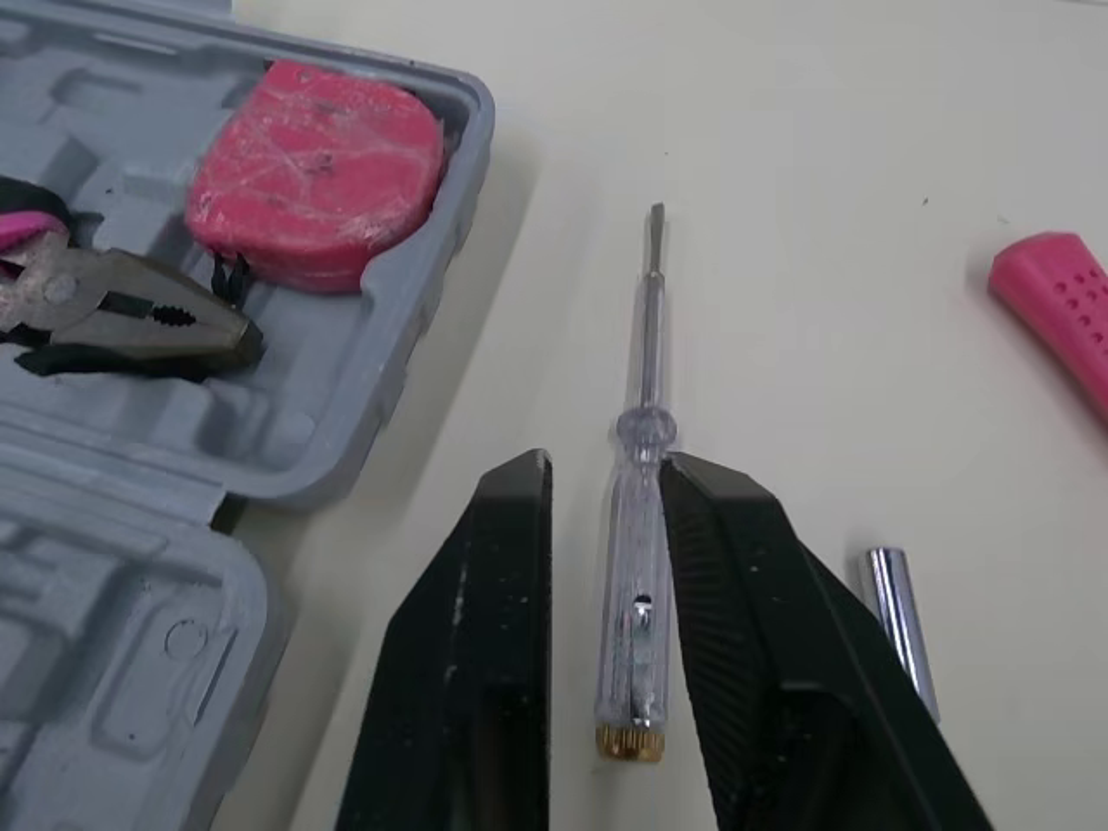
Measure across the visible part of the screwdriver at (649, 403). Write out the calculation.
Physical span ~ 13.5 cm
Edges: (628, 758), (662, 205)
Apparent span = sqrt((662 - 628)**2 + (758 - 205)**2) = 554 px
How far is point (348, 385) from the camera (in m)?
0.142
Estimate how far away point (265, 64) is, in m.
0.191
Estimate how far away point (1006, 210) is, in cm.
18.9
